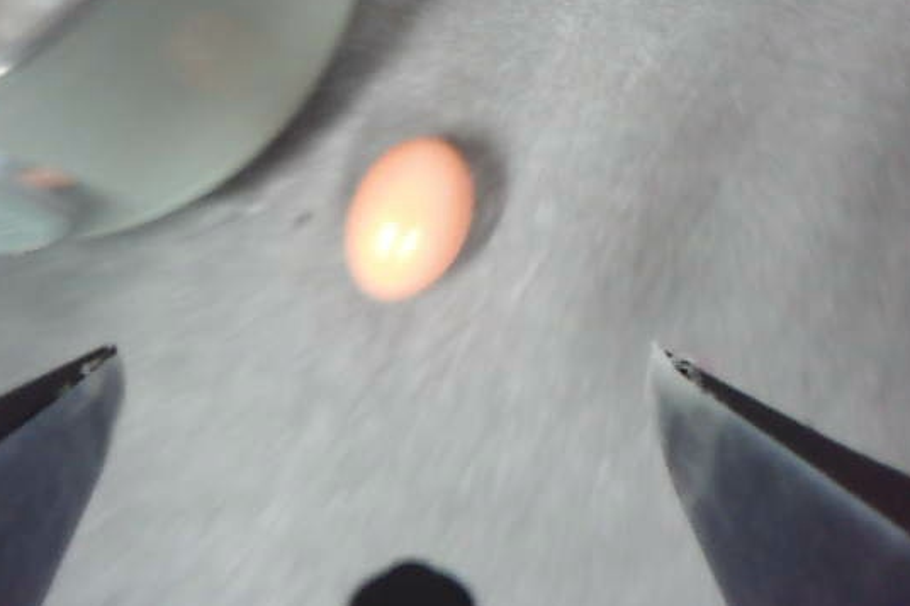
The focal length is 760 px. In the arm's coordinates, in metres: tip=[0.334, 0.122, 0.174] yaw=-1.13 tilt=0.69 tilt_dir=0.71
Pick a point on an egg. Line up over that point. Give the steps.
Egg: pixel (410, 218)
Going straight down, the gripper lands at: (490, 412)
Gap right in the picture: about -0.022 m
Gap up in the picture: about 0.062 m
Picture right, in the arm's axes = (cos(yaw), sin(yaw)) = (cos(-1.13), sin(-1.13)) = (0.427, -0.904)
Picture up, in the arm's axes = (-sin(yaw), cos(yaw)) = (0.904, 0.427)
Move = gap right * picture right + gap up * picture up = -0.022 * (0.427, -0.904) + 0.062 * (0.904, 0.427) = (0.047, 0.046) m
New position = tip + move = (0.334, 0.122) + (0.047, 0.046) = (0.381, 0.168) m
Distance to move = sqrt(0.047^2 + 0.046^2) = 0.066 m
Lined up before the move (within 0.02 m)? 0.066 >= 0.02, so no
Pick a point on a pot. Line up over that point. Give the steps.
Pot: pixel (184, 72)
Going straight down, the gripper lands at: (490, 412)
Gap right in the picture: about -0.079 m
Gap up in the picture: about 0.095 m
Picture right, in the arm's axes = (cos(yaw), sin(yaw)) = (cos(-1.13), sin(-1.13)) = (0.427, -0.904)
Picture up, in the arm's axes = (-sin(yaw), cos(yaw)) = (0.904, 0.427)
Move = gap right * picture right + gap up * picture up = -0.079 * (0.427, -0.904) + 0.095 * (0.904, 0.427) = (0.052, 0.112) m
New position = tip + move = (0.334, 0.122) + (0.052, 0.112) = (0.386, 0.234) m
Distance to move = sqrt(0.052^2 + 0.112^2) = 0.123 m
Lined up before the move (within 0.02 m)? 0.123 >= 0.02, so no
